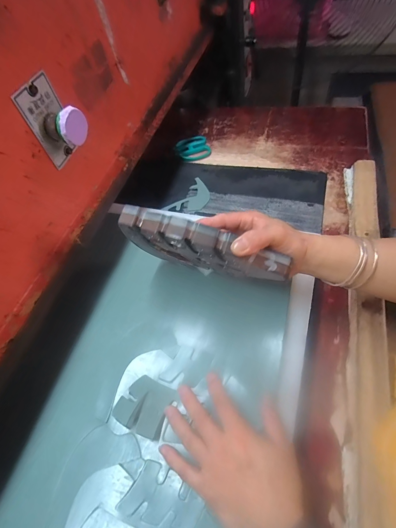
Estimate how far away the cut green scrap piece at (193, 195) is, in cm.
56.1
